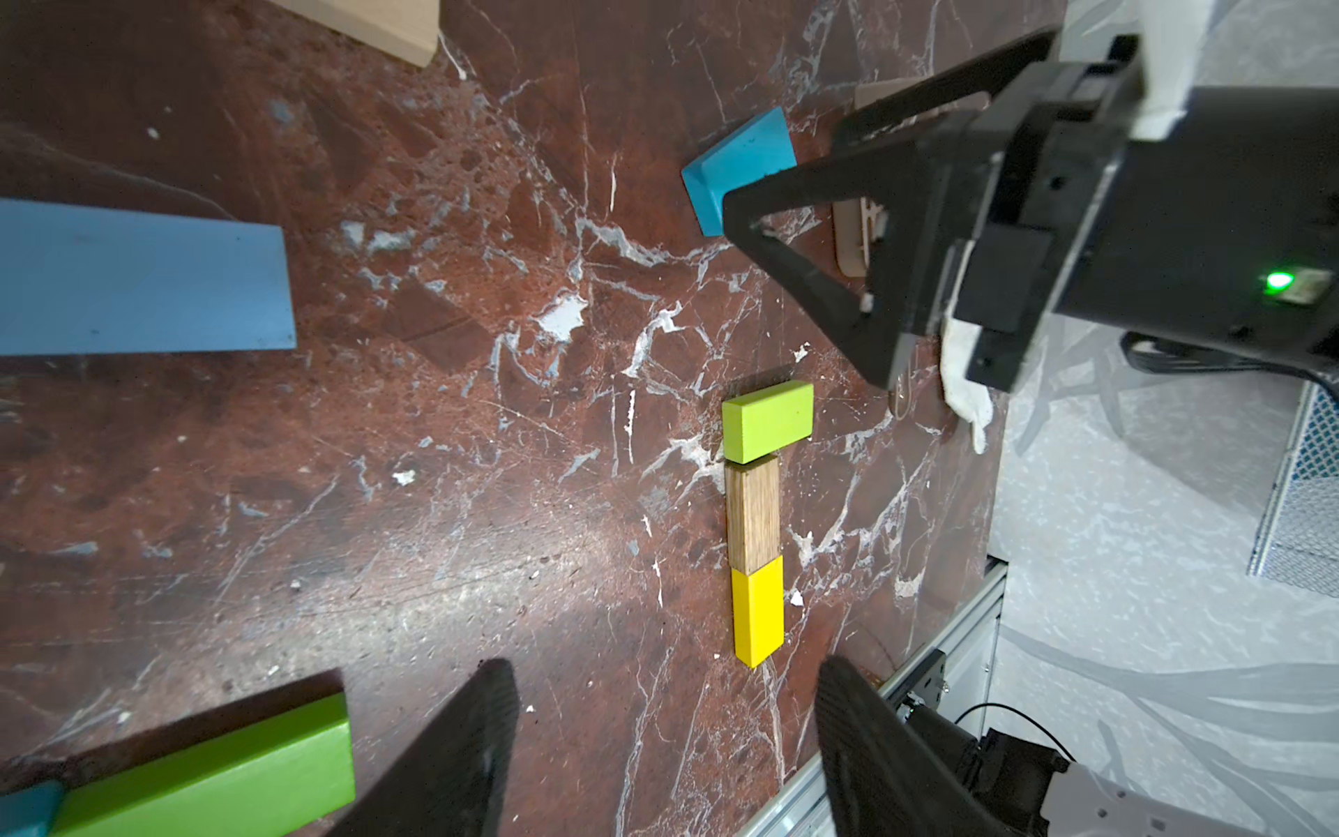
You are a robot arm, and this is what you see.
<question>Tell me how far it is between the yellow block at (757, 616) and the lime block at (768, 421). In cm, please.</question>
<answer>The distance is about 10.9cm.</answer>
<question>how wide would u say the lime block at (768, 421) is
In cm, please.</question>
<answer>About 3.5cm across.</answer>
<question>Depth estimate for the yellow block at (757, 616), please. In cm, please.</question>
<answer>About 27.4cm from the camera.</answer>
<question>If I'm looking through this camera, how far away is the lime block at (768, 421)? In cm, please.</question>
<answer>The lime block at (768, 421) sits about 25.2cm away.</answer>
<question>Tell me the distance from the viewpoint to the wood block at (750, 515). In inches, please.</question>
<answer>Its depth is about 10.1in.</answer>
